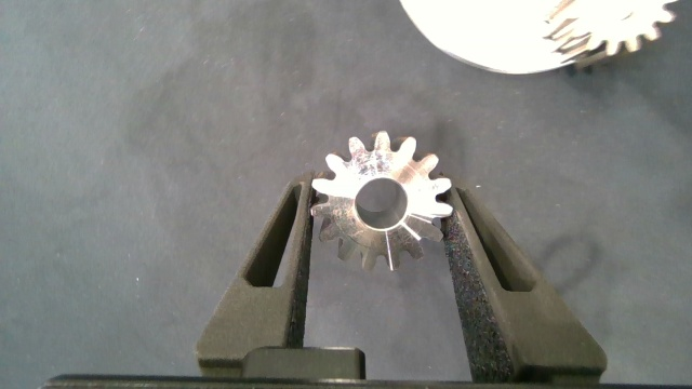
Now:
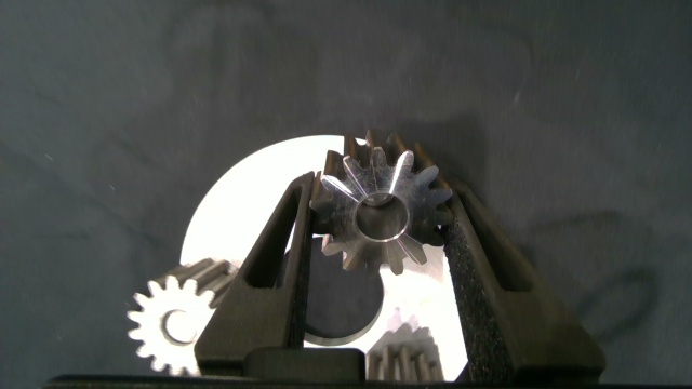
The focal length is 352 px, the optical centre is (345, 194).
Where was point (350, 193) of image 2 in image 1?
moved
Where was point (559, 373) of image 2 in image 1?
on the gripper
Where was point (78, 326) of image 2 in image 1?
out of view
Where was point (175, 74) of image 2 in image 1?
out of view
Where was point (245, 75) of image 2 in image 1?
out of view
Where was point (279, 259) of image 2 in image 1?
on the gripper
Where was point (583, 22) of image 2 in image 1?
out of view
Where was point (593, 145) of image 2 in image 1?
out of view
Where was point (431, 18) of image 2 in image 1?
out of view
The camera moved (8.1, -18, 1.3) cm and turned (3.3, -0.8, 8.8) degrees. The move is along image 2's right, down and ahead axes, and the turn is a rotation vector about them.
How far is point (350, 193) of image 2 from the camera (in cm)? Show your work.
Match in image 1: it moved, so can't triangulate
Depth by eye ≈ 10.2 cm
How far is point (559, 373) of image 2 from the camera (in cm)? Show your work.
Match in image 1: it moves with the camera, so can't triangulate
Depth by eye ≈ 6.4 cm
